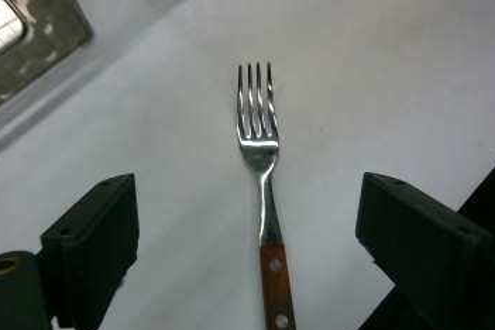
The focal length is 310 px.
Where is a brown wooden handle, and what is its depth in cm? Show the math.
Location: (281, 312)
Opposite edges: (264, 293), (289, 290)
Size in the image = √((289 - 264)² + (293 - 290)²) = 25 px
Real size ≈ 1.3 cm
Depth = focal length · real size / size in the image = 310 · 1.3 / 25 = 16.1 cm
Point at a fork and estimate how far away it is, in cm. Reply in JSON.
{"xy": [255, 124], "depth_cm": 19.0}
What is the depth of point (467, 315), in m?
0.07
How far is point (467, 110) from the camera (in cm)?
19.2
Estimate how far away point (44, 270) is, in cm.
6.5
